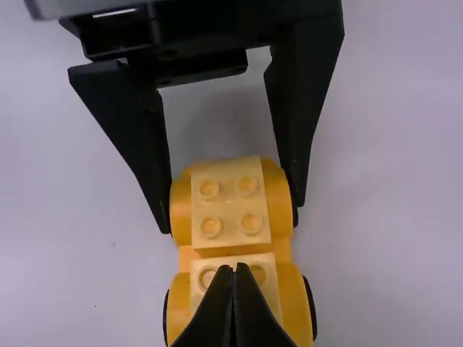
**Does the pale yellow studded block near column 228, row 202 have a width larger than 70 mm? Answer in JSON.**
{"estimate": false}

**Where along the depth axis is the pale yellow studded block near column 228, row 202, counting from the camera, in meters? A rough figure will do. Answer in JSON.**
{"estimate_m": 0.12}

